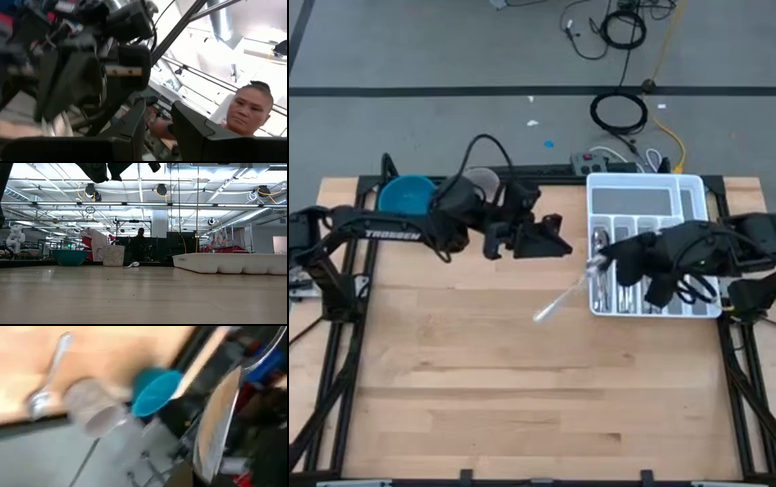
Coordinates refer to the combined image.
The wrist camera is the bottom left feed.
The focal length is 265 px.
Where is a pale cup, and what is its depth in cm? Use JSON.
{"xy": [93, 406], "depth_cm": 50.7}
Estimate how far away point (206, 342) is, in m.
0.740
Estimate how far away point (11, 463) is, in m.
2.138
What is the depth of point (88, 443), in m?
2.746
